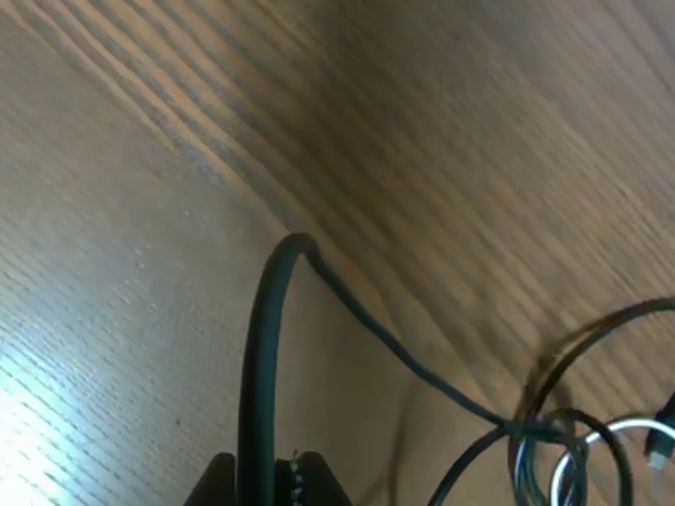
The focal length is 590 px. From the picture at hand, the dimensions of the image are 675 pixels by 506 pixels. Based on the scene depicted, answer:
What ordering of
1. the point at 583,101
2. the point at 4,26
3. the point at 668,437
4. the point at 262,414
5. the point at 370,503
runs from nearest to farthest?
the point at 262,414 → the point at 4,26 → the point at 370,503 → the point at 583,101 → the point at 668,437

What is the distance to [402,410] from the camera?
0.959ft

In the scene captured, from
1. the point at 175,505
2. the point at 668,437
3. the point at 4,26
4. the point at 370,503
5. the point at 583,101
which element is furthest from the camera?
the point at 668,437

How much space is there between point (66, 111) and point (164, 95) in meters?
0.042

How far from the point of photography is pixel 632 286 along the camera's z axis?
332mm

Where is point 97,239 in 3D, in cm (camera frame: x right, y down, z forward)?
(-10.4, -0.6, 24.6)

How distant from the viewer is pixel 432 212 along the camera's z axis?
294 mm

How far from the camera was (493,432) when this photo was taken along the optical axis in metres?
0.309

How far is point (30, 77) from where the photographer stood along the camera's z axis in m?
0.236

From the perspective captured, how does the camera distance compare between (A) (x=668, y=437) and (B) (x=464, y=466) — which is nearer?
(B) (x=464, y=466)

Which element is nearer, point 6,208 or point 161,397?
point 6,208

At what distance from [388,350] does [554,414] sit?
0.100 meters

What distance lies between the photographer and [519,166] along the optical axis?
1.012ft

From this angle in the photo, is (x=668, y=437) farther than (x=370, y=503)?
Yes

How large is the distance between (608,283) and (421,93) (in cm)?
14.2

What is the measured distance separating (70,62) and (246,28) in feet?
0.256

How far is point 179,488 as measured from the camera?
0.852 feet

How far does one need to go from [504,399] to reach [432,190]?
113 millimetres

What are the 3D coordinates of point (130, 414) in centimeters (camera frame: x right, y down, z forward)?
(-9.3, 7.2, 25.2)

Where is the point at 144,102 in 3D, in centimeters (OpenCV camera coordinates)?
(-8.4, -6.5, 25.1)

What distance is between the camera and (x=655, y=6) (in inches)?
13.00

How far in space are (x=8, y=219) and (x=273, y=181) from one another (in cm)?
11.6

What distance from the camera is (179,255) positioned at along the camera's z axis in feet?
0.843
